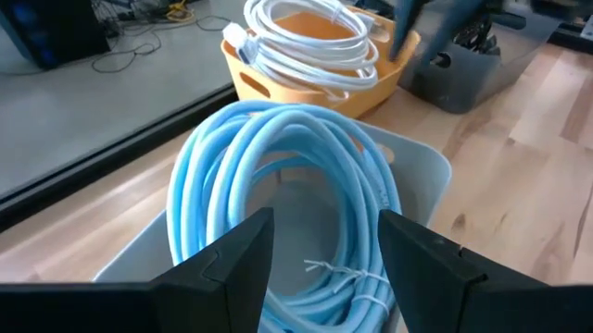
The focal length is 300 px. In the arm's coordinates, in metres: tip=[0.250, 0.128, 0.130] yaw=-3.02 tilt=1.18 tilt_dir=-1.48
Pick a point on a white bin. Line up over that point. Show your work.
White bin: at (293, 191)
Where the gripper would land: (309, 309)
Gap right in the image ≈ -0.009 m
Gap up in the image ≈ 0.126 m
Image right, in the arm's axes = (cos(yaw), sin(yaw)) = (cos(-3.02), sin(-3.02)) = (-0.993, -0.121)
Image up, in the arm's axes = (-sin(yaw), cos(yaw)) = (0.121, -0.993)
Move = gap right × image right + gap up × image up = -0.009 × (-0.993, -0.121) + 0.126 × (0.121, -0.993) = (0.024, -0.124) m
New position = tip + move = (0.250, 0.128) + (0.024, -0.124) = (0.274, 0.004) m
Length of the move = √(0.024² + (-0.124)²) = 0.126 m
Lined up already (within 0.02 m)? 0.126 ≥ 0.02, so no
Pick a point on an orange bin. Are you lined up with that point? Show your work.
Orange bin: at (256, 87)
Where the gripper would land: (309, 309)
Gap right in the image ≈ -0.049 m
Gap up in the image ≈ 0.195 m
Image right, in the arm's axes = (cos(yaw), sin(yaw)) = (cos(-3.02), sin(-3.02)) = (-0.993, -0.121)
Image up, in the arm's axes = (-sin(yaw), cos(yaw)) = (0.121, -0.993)
Move = gap right × image right + gap up × image up = -0.049 × (-0.993, -0.121) + 0.195 × (0.121, -0.993) = (0.072, -0.188) m
New position = tip + move = (0.250, 0.128) + (0.072, -0.188) = (0.322, -0.060) m
Length of the move = √(0.072² + (-0.188)²) = 0.201 m
Lined up (within 0.02 m)? 0.201 ≥ 0.02, so no
